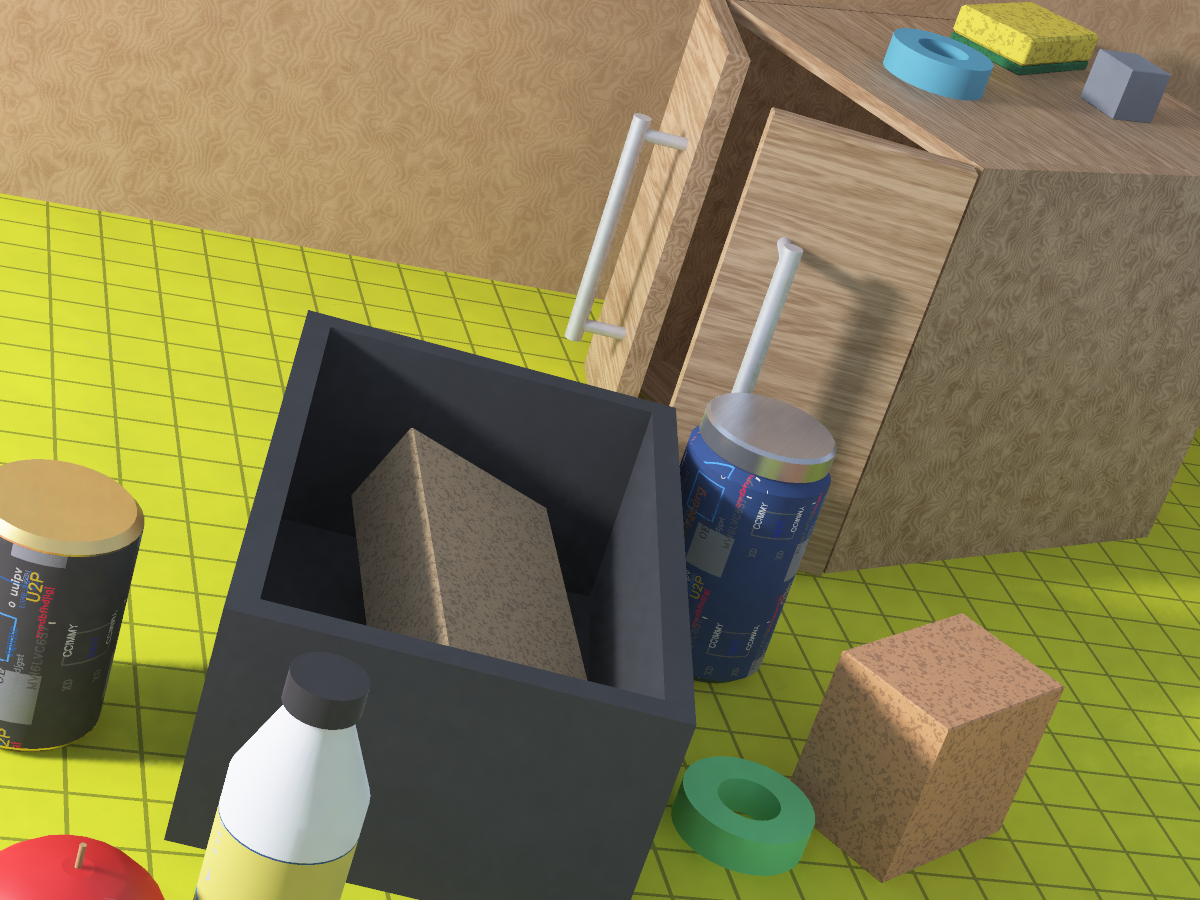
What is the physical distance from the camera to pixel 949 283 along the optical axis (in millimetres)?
1289

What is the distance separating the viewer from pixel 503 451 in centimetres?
121.7

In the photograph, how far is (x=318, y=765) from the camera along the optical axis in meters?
0.831

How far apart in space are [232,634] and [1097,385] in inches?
26.72

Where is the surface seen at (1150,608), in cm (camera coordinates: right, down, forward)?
(34.8, 10.0, 145.5)

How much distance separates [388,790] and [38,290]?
21.63 inches

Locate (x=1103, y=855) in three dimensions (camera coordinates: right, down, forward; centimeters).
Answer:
(25.9, 20.9, 118.5)

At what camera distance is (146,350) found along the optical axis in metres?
1.367

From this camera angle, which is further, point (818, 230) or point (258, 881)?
point (818, 230)

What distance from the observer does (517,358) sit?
4.947 feet

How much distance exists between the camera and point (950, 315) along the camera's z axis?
130.5 centimetres

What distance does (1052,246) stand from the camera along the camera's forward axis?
1.323 m

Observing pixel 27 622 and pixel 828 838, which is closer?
pixel 27 622

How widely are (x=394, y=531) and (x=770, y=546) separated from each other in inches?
7.77

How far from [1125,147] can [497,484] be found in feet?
1.514

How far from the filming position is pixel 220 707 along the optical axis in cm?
95.0

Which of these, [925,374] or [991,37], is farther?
[991,37]

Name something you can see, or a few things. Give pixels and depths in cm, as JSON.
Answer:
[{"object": "box", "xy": [922, 743], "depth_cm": 107.6}, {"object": "block", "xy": [1125, 86], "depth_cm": 141.5}]
